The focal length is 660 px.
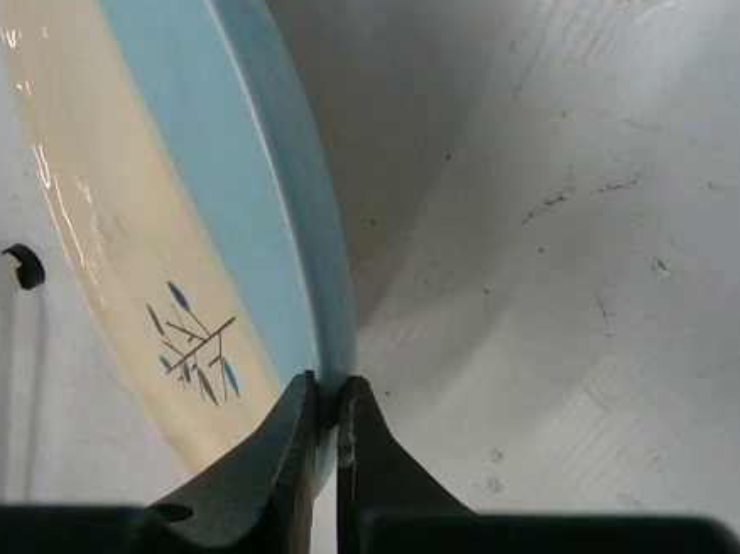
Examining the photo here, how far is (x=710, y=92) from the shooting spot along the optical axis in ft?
0.53

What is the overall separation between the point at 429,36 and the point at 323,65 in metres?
0.04

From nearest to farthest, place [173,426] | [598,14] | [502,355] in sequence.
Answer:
[598,14], [502,355], [173,426]

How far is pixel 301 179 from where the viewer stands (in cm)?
13.7

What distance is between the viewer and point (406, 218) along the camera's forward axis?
0.22 metres

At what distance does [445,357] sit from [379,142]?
0.260 feet

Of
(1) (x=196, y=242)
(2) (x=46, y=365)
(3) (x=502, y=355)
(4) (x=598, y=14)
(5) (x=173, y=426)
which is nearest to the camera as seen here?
(4) (x=598, y=14)

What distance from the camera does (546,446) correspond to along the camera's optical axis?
9.21 inches

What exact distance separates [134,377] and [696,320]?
8.13 inches

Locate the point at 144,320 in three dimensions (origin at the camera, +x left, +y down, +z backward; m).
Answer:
(0.083, 0.016, -0.242)

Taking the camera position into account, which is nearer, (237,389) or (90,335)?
(237,389)

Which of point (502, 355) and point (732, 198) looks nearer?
point (732, 198)

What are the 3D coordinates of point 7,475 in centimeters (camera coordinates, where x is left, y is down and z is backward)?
(27.6, 15.1, -48.7)

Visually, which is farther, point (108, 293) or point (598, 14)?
point (108, 293)

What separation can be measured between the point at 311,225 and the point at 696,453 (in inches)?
5.90

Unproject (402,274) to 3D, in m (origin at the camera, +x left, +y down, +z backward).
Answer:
(-0.011, -0.001, -0.229)

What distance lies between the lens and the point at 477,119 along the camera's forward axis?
0.19m

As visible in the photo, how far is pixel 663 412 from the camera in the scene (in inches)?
8.12

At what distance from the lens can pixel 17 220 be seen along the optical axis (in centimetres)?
32.2

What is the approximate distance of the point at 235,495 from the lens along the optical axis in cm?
7.9

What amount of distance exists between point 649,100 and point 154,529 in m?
0.17

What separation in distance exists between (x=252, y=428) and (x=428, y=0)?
13.4 cm

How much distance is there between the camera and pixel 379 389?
0.852 ft
